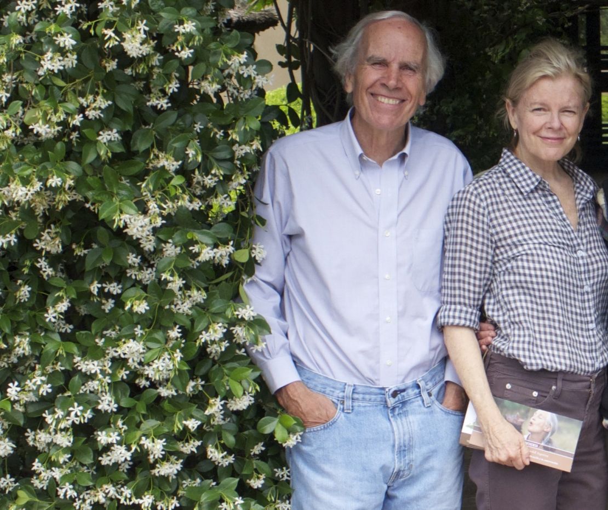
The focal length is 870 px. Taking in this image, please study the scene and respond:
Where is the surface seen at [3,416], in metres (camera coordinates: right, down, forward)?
(-0.73, 0.39, 2.11)

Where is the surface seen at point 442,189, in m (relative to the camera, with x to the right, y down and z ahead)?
(0.41, -0.19, 2.55)

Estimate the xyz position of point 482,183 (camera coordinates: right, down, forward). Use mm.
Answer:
(504, -202, 2459)

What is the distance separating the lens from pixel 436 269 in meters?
2.49

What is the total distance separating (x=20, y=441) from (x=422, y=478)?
1.09m

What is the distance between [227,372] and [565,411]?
36.3 inches

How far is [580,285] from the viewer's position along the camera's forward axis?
240 centimetres

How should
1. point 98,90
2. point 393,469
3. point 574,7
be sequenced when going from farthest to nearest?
point 574,7, point 393,469, point 98,90

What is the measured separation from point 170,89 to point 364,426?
1.04 m

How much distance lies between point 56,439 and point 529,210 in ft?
4.55

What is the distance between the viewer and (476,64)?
14.8ft

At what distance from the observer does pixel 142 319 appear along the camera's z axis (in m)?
2.08

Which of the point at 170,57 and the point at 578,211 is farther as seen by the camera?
the point at 578,211

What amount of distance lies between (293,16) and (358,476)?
6.57 feet

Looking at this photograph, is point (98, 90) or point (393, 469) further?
point (393, 469)

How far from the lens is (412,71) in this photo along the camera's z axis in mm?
2537

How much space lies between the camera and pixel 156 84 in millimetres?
2082

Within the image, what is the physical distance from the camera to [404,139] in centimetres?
259

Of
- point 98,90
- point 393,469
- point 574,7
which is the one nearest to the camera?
point 98,90

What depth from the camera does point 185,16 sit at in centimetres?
198

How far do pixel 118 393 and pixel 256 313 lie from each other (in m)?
0.42

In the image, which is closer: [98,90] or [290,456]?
[98,90]

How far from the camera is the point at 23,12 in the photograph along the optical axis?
77.7 inches
